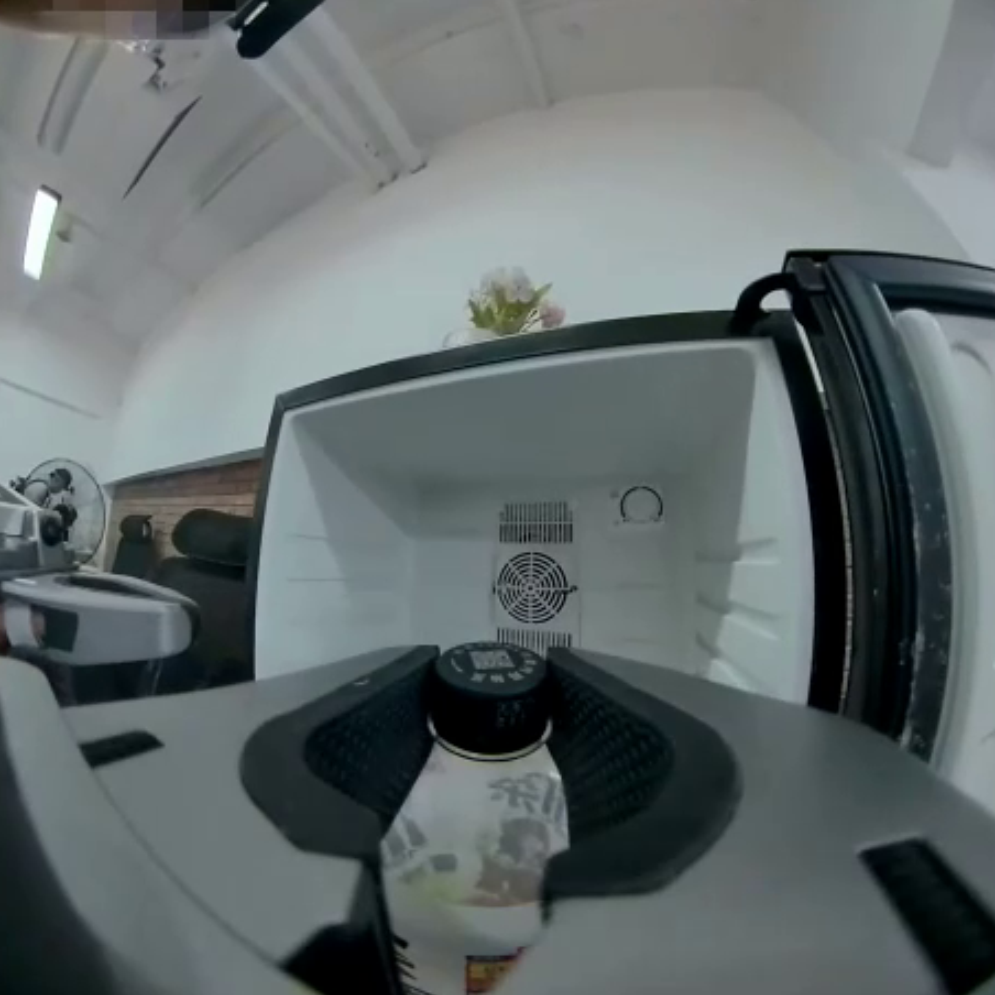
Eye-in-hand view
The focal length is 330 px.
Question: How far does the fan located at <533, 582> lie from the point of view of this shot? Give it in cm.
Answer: 36.8 cm or so.

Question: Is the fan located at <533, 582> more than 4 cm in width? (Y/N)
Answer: Y.

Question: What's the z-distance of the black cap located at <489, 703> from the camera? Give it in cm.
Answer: 8.2 cm or so.

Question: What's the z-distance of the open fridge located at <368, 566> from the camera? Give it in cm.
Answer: Approximately 36.3 cm.

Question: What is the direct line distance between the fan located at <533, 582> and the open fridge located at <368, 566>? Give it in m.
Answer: Straight line: 0.191 m.

